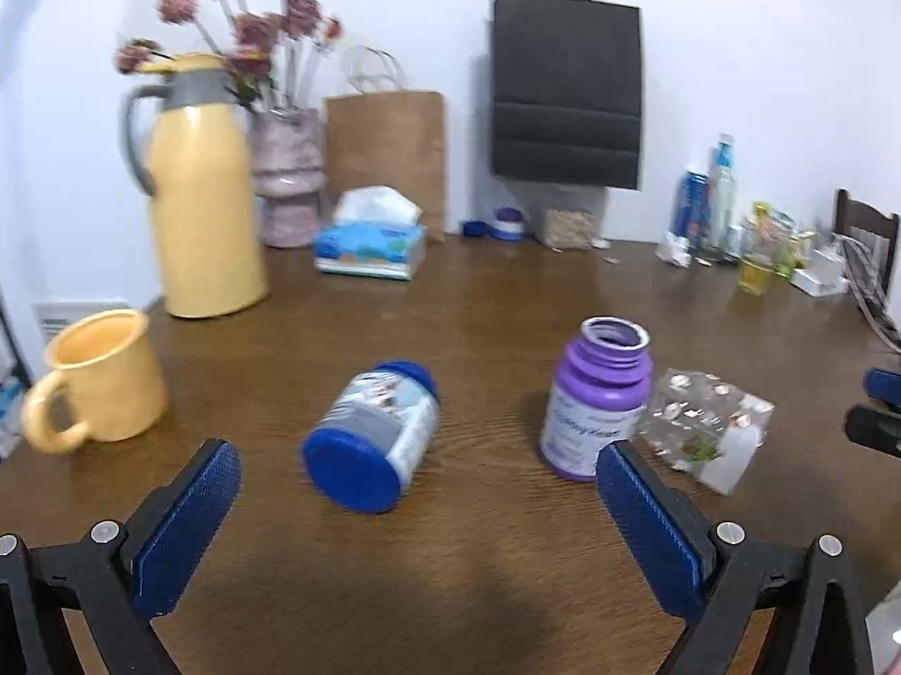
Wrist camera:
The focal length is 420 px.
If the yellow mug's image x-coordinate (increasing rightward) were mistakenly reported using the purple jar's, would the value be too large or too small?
too large

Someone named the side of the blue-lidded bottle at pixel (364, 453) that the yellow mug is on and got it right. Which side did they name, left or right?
left

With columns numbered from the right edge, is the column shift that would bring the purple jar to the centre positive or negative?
positive

